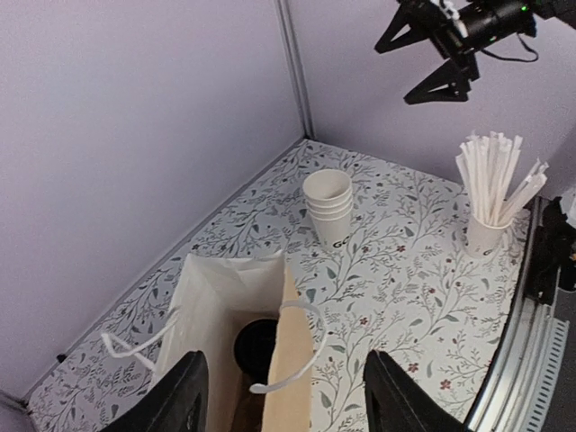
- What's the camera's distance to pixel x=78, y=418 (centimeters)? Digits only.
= 43.0
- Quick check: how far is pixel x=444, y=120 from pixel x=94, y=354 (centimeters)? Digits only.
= 99.9
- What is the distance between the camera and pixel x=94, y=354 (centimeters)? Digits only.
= 54.2
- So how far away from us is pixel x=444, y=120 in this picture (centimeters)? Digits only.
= 67.8
